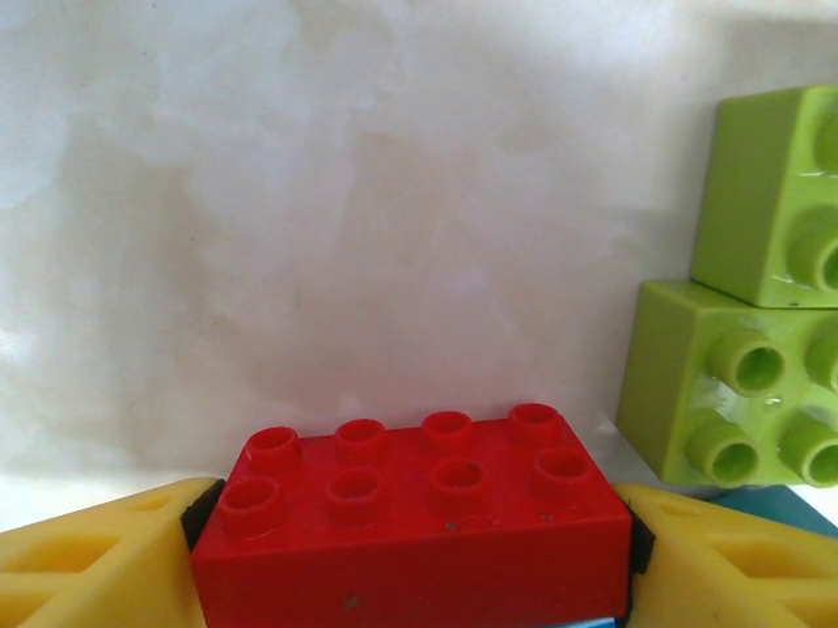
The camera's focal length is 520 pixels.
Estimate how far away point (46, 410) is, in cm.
9.8
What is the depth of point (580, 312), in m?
0.097
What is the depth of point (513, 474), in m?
0.082
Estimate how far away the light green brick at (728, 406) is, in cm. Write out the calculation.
True span ≈ 3.0 cm
Edge pixels: (728, 297), (728, 487)
Span in the image = 487 − 297 = 190 px
Depth = focal length × true span ÷ span in the image = 520 × 3.0 ÷ 190 = 8.2 cm
